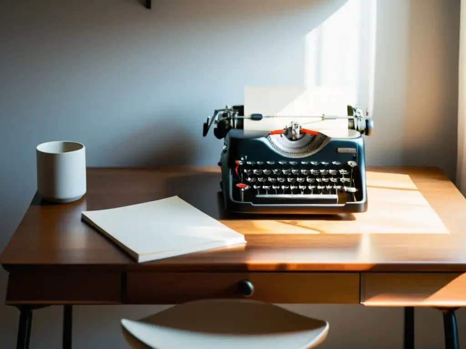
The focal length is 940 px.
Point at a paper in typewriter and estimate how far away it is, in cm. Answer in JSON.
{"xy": [296, 107], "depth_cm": 180.9}
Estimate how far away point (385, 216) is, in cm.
172.6
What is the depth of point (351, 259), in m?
1.539
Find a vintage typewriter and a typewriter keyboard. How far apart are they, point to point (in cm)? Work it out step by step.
Vintage typewriter: at (291, 166), depth ≈ 174.8 cm
Typewriter keyboard: at (296, 179), depth ≈ 175.0 cm
Gap across the image ≈ 2.8 cm
Depth gap = 175.0 - 174.8 = 0.2 cm
Straight-line distance = sqrt(gap across the image^2 + depth gap^2) = sqrt(2.8^2 + 0.2^2) = 2.8 cm
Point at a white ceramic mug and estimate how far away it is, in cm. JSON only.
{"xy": [61, 171], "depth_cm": 174.5}
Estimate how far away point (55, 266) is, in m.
1.518
